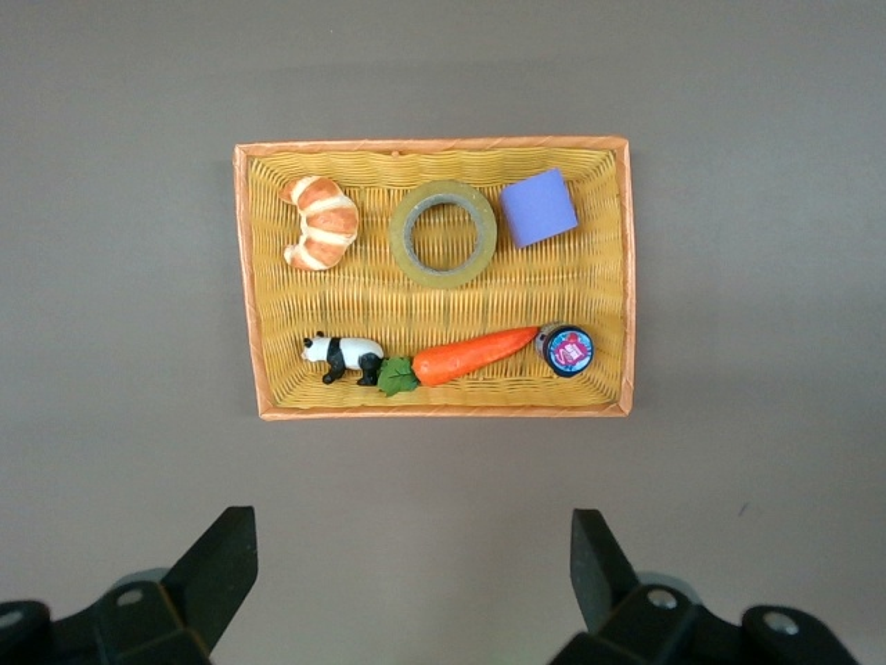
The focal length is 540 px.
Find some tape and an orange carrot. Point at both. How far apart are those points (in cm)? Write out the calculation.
Tape: at (438, 193), depth: about 54.7 cm
Orange carrot: at (445, 363), depth: about 58.7 cm
Difference in the image plane: about 17.5 cm
Depth difference = 58.7 - 54.7 = 4.0 cm
Total distance = sqrt(difference in the image plane^2 + depth difference^2) = sqrt(17.5^2 + 4.0^2) = 18.0 cm
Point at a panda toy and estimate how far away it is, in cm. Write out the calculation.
Location: (342, 352)
Edge pixels: (301, 355), (380, 365)
Span in pixels = sqrt((380 - 301)^2 + (365 - 355)^2) = 80 px
Physical span: about 8.9 cm
Depth = focal length * physical span / span in pixels = 540 * 8.9 / 80 = 60.1 cm
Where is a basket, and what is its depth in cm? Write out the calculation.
Location: (573, 277)
Edge pixels: (243, 283), (632, 274)
Span in pixels = sqrt((632 - 243)^2 + (283 - 274)^2) = 389 px
Physical span: about 39.7 cm
Depth = focal length * physical span / span in pixels = 540 * 39.7 / 389 = 55.1 cm
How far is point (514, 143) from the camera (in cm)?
52.9
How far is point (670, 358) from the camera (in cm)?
62.0
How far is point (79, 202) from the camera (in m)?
0.606
